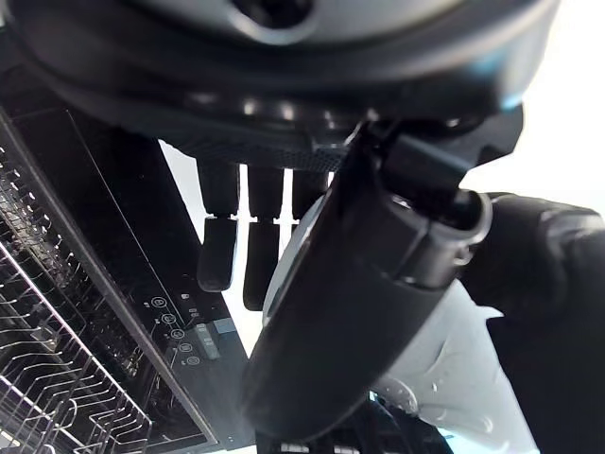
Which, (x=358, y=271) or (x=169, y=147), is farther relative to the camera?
(x=169, y=147)

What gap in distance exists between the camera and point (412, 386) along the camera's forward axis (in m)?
0.10

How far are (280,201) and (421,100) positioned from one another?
10.2 cm

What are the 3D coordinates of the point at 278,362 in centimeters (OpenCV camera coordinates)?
(-0.9, 3.2, 7.3)

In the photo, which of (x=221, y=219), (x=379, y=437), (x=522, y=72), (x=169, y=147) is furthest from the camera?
(x=169, y=147)

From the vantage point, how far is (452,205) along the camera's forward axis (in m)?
0.06

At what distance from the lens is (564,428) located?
6.6 centimetres

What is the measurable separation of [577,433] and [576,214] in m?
0.05

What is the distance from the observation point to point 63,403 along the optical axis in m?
0.41

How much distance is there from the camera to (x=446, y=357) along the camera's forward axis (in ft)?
0.30

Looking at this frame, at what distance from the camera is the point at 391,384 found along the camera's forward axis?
0.10 meters

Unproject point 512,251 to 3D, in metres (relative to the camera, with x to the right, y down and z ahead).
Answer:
(0.051, 0.004, 0.074)

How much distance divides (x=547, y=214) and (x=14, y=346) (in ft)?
1.78

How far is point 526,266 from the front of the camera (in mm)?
72

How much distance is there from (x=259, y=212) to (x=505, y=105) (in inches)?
4.60

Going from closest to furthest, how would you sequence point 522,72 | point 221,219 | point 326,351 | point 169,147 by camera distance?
point 522,72
point 326,351
point 221,219
point 169,147

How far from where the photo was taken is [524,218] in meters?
0.07

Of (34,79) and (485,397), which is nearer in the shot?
(485,397)

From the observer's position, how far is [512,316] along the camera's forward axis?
0.07 meters

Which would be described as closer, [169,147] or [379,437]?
[379,437]

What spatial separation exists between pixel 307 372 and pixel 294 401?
12mm

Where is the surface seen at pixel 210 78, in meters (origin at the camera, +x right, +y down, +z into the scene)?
(-0.017, -0.026, 0.047)

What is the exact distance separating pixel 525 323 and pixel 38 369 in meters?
0.55
